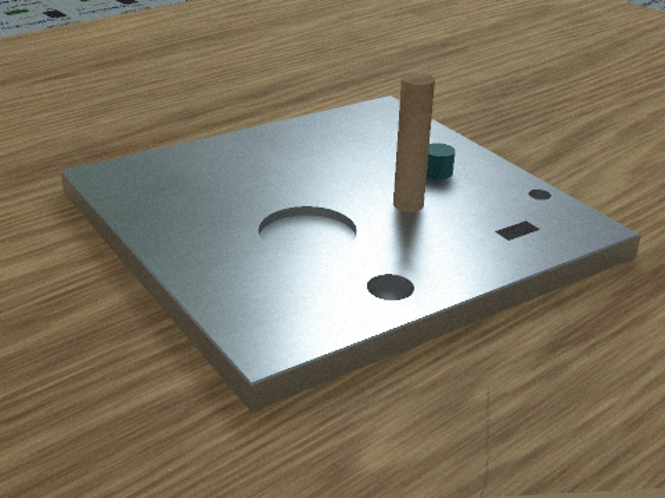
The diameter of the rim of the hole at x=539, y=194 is 0.7cm.
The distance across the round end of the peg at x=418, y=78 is 1.0cm.
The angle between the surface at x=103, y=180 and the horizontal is 0 degrees.
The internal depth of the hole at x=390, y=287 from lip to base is 0.5cm.
